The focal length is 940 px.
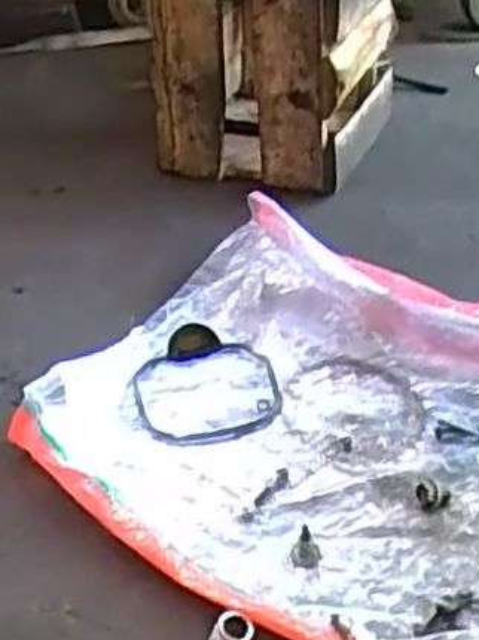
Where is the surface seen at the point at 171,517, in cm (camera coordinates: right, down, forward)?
(-5.3, 15.4, 72.7)

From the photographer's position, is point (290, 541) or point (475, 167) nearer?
point (290, 541)

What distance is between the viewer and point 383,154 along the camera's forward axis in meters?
1.14

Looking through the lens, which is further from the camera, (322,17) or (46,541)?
(322,17)

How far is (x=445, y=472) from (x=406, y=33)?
0.90 metres

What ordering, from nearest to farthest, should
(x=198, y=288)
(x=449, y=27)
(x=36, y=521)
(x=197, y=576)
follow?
(x=197, y=576)
(x=36, y=521)
(x=198, y=288)
(x=449, y=27)

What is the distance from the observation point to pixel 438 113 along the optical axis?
4.065 feet

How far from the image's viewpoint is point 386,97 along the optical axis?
1192 mm

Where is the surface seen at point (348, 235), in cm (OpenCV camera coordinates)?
(12.0, -9.2, 104.5)

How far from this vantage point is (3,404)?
2.824ft

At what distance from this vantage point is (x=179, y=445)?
79.3 centimetres

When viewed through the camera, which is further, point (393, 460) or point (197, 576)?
point (393, 460)

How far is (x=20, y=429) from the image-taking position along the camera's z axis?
0.79m

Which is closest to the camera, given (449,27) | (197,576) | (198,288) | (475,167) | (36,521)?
(197,576)

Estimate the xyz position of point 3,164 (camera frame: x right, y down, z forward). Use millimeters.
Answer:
(-354, -233, 1400)

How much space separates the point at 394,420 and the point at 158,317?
0.25 metres

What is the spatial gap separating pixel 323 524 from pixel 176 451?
0.15 metres

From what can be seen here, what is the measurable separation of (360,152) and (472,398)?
43.1 centimetres

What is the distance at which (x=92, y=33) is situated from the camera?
1.61m

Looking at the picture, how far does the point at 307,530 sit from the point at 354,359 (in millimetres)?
205

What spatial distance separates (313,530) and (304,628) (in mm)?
89

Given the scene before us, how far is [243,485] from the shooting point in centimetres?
75.3

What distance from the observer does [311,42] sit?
992 millimetres
